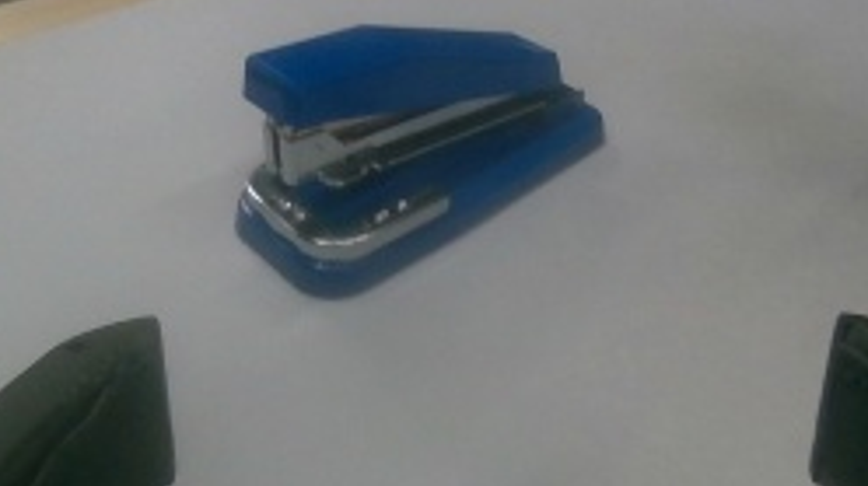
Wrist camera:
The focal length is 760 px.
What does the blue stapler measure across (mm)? Around 69 millimetres across.
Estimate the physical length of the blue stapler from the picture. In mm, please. Somewhere around 112 millimetres.
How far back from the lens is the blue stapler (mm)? The camera is 236 millimetres from the blue stapler.
